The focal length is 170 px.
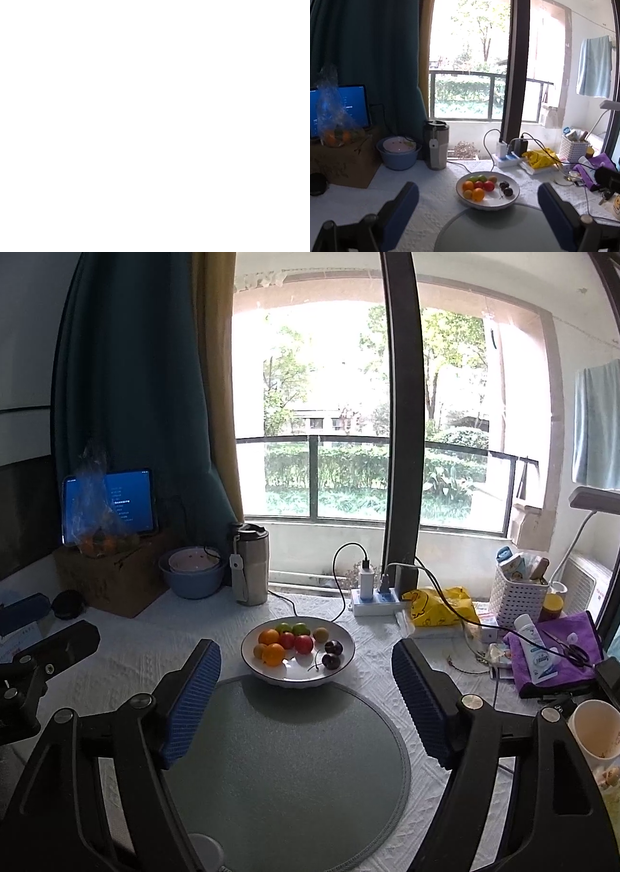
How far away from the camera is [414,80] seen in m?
0.474

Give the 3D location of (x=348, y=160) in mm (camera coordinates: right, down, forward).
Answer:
(-329, 86, 370)

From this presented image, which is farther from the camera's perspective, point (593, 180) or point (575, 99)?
point (575, 99)

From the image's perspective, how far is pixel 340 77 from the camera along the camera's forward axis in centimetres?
45.7

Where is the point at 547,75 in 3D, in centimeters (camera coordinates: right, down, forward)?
(111.6, -71.1, 201.1)

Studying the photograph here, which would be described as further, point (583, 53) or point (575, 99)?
point (575, 99)

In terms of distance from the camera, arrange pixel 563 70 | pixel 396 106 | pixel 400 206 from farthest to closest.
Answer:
pixel 563 70, pixel 396 106, pixel 400 206

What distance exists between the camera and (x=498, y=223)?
1.086ft

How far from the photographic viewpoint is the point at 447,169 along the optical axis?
1.887 ft

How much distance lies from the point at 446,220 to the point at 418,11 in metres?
0.576

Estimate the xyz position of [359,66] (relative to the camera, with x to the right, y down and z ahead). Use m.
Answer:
(-0.391, -0.229, 0.496)

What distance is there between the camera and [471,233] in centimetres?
30.5

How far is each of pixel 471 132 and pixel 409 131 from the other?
149.7cm

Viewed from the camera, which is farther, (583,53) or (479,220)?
(583,53)

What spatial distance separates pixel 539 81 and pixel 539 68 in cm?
21.1

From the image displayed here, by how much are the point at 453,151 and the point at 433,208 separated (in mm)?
1576

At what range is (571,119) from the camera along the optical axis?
2.025m

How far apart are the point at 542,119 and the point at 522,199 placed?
80.80 inches

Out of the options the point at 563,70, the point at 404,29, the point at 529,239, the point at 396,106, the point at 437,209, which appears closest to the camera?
the point at 529,239

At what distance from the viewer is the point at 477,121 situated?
2.073 meters

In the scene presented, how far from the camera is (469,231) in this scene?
0.308 metres

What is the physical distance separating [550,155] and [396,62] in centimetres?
60.1

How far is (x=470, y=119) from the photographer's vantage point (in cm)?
210.8
